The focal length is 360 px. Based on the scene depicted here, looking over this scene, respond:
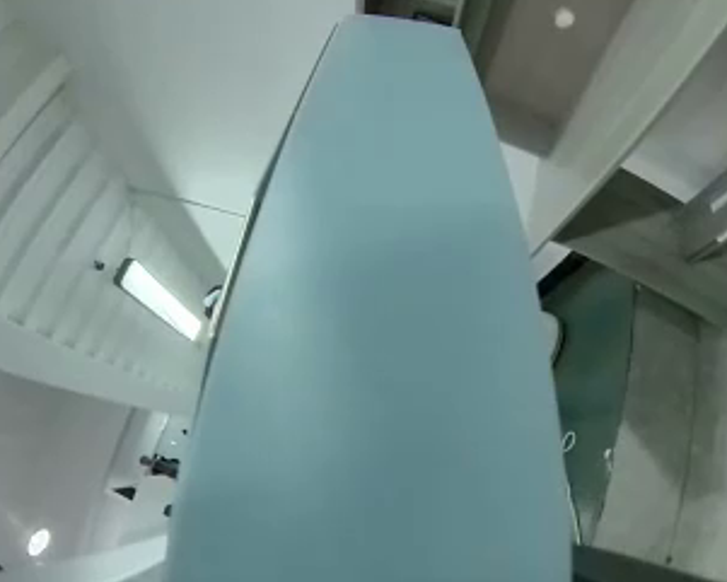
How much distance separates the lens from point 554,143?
3.163ft

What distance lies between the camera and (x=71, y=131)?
170.8 cm

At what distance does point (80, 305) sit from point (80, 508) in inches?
209.00

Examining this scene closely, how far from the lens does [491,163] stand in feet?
0.400

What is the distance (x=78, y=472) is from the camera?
4.575 m

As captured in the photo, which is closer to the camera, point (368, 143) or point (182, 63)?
point (368, 143)

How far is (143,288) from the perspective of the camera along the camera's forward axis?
7.246 ft

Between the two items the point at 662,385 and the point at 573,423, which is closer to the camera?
the point at 662,385

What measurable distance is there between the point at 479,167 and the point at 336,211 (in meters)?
0.052

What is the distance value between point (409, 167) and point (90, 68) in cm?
203.5

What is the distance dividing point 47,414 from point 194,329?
129.96 inches

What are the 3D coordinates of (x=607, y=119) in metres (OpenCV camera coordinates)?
(0.470, -0.351, 0.626)

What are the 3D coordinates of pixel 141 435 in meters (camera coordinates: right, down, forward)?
(-4.252, 2.617, 5.913)

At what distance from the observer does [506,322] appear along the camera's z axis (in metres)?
0.089

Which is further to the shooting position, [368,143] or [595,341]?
[595,341]

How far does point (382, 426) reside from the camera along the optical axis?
0.232ft

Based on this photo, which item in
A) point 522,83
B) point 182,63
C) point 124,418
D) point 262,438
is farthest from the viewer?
point 124,418

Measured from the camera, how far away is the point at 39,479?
3775 mm

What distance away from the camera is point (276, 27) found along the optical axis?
1.036 m

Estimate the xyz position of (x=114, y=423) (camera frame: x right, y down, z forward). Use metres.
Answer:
(-4.432, 2.202, 5.418)

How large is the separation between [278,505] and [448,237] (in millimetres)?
80

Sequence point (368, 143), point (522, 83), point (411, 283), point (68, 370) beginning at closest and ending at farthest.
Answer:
point (411, 283) → point (368, 143) → point (522, 83) → point (68, 370)

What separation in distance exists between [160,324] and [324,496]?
136.89 inches
